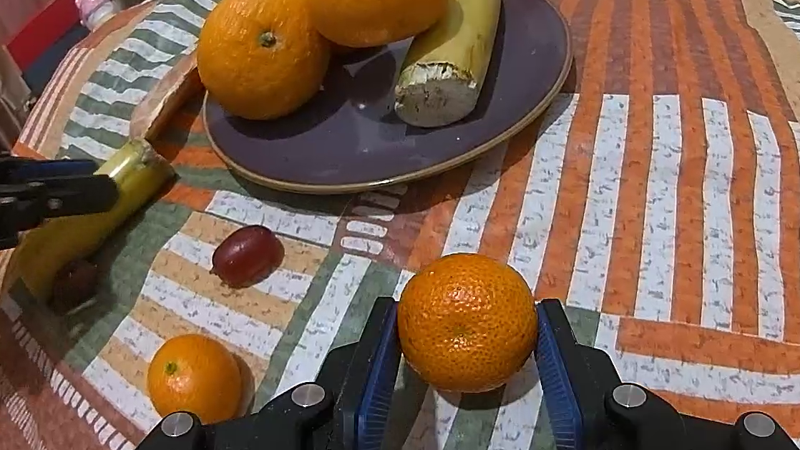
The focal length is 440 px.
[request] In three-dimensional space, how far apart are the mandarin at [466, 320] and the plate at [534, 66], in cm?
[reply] 13.5cm
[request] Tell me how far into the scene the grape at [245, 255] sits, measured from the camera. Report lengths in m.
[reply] 0.152m
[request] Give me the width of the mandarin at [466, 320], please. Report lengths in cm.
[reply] 3.5cm
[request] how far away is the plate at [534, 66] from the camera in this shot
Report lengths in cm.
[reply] 19.5cm
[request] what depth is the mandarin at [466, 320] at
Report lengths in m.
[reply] 0.101m
